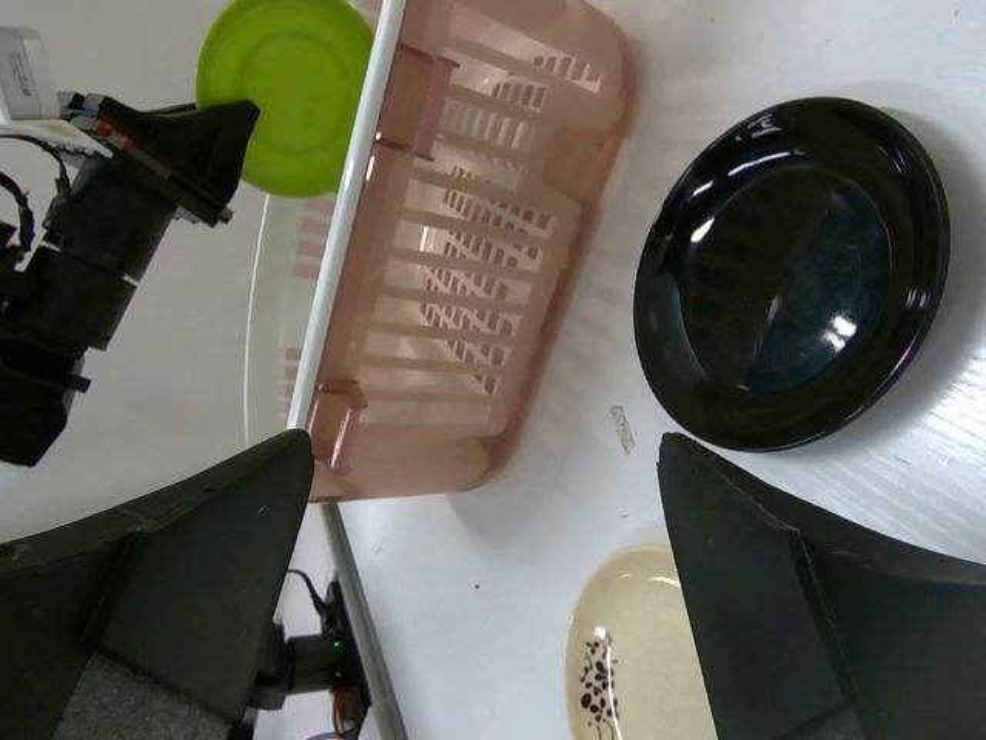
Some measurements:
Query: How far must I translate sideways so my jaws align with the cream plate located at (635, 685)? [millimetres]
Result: 72 millimetres to the right
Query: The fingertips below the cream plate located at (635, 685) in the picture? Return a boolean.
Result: false
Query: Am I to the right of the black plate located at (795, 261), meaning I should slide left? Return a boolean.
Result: false
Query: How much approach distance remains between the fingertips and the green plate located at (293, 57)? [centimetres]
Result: about 37.4 centimetres
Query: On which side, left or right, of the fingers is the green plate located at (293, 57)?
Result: left
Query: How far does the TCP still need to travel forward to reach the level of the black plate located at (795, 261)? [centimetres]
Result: about 11.7 centimetres
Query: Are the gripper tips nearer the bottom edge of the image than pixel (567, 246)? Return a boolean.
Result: true
